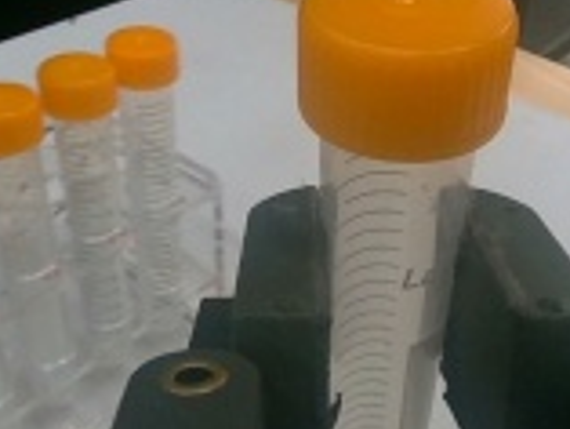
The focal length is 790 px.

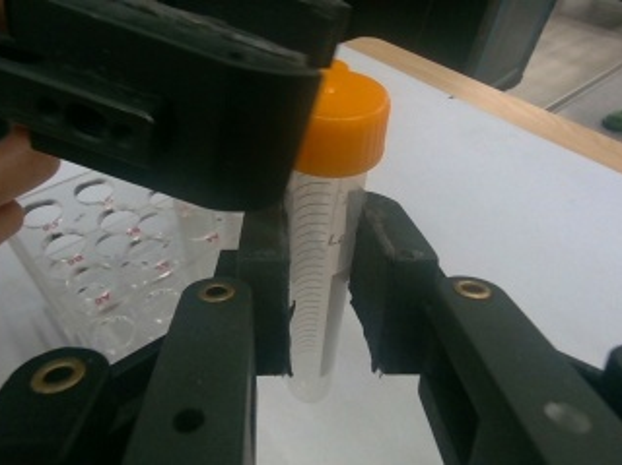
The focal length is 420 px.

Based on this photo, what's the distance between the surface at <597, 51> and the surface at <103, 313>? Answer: 3183mm
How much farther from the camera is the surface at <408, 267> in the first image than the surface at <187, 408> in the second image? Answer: 34mm
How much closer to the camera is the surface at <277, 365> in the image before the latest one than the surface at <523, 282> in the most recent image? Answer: 192mm
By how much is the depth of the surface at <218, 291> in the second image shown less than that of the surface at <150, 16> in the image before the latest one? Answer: 460mm
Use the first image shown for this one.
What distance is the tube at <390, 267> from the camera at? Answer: 82mm
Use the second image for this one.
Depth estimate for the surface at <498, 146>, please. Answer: 378mm
